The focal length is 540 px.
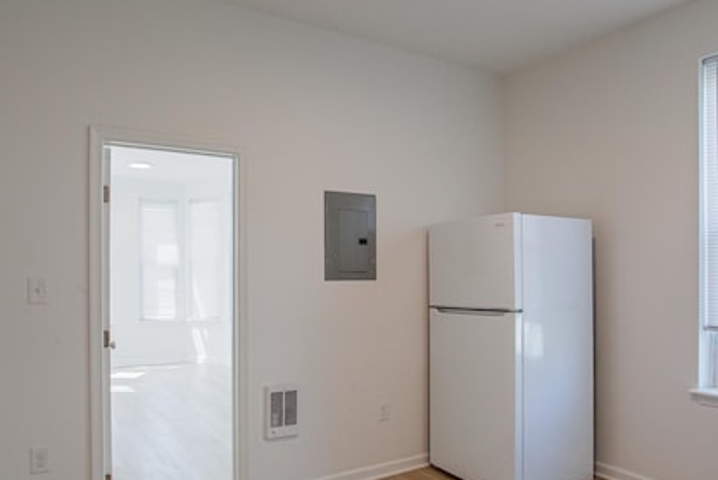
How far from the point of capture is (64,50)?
257 cm

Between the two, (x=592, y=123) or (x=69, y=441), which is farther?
(x=592, y=123)

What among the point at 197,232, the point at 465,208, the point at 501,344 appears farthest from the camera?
the point at 197,232

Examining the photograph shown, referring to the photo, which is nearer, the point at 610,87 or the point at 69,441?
the point at 69,441

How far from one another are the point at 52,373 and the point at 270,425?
3.77ft

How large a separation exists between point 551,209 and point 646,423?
1470 mm

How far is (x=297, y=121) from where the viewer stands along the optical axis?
127 inches

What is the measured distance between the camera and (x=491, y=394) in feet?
10.2

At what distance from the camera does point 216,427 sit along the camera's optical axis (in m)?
4.44

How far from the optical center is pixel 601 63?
3.55 metres

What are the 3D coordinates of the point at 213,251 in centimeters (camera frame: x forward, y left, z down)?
(760, 206, 17)

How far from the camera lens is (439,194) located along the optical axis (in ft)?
12.4

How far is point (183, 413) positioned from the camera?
4883 mm

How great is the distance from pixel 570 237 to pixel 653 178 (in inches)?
22.0

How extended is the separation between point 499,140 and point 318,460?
8.66 feet

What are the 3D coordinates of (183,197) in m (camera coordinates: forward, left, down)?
(7.75, 2.52, -0.59)

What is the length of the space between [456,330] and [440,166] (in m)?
1.16

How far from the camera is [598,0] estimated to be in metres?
3.08

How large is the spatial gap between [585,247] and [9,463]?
327 cm

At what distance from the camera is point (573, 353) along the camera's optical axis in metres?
3.28

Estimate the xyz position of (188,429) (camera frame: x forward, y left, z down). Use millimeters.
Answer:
(4388, 1421, 1579)

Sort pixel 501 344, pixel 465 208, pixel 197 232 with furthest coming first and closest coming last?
pixel 197 232 → pixel 465 208 → pixel 501 344

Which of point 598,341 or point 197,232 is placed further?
point 197,232
